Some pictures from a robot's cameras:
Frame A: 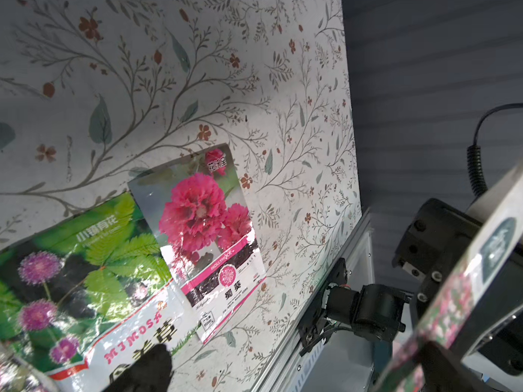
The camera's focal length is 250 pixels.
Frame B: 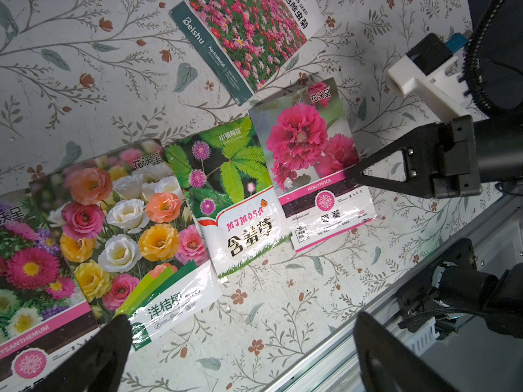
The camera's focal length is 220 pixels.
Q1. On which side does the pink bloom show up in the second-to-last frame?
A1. left

